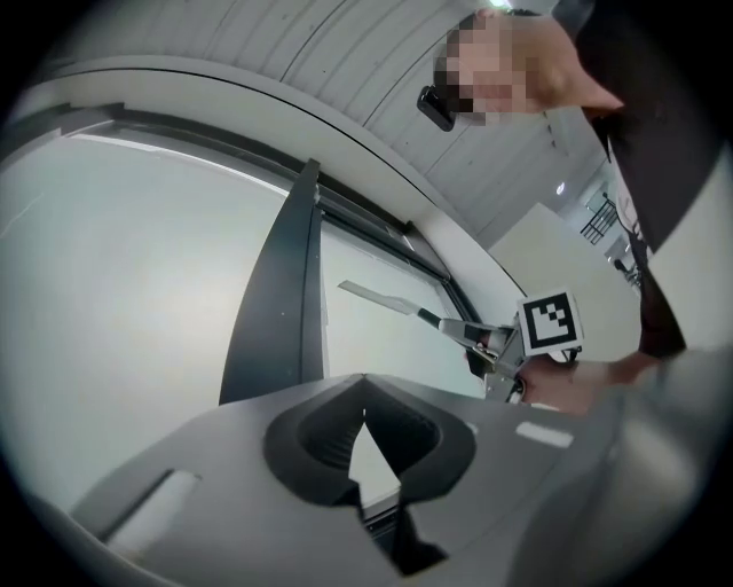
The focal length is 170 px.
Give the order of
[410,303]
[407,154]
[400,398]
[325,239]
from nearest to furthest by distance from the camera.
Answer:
[400,398]
[410,303]
[325,239]
[407,154]

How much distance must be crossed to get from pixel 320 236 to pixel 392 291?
1.116ft

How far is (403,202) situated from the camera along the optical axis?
127.7cm

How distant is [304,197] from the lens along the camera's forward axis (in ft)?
1.46

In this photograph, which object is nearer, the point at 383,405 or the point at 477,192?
the point at 383,405

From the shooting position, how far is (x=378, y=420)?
0.295 feet

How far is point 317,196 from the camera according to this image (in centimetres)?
51.9

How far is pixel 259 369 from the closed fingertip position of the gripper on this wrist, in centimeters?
11.4

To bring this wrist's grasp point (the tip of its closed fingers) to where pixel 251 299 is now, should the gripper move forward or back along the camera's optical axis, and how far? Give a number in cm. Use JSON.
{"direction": "forward", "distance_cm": 6.9}

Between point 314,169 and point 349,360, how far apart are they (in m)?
0.90

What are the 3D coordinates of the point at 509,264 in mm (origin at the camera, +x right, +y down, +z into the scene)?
(732, -154, 726)

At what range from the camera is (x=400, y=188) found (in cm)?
119.1

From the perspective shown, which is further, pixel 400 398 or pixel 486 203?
pixel 486 203

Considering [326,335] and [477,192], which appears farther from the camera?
[477,192]

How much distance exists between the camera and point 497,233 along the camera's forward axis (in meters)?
1.82

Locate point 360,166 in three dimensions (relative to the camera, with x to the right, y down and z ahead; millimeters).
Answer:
(-34, -877, 1030)

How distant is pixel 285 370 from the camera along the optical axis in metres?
0.16

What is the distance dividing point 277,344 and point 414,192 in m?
1.45

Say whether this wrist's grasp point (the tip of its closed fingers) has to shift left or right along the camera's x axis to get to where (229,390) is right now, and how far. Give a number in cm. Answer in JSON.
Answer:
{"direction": "left", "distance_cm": 12.4}

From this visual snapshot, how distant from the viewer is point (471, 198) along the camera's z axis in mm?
1615

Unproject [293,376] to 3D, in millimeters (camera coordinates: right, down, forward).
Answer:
(-72, 83, 158)

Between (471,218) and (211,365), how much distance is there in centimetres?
243.6

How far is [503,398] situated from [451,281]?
87.4 cm

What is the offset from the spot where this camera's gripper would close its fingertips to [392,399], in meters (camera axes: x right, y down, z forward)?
(0.006, -0.001, -0.032)

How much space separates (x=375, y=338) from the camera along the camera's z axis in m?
0.43

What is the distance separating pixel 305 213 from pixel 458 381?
0.71 meters

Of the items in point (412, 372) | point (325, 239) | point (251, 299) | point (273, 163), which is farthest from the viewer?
point (273, 163)
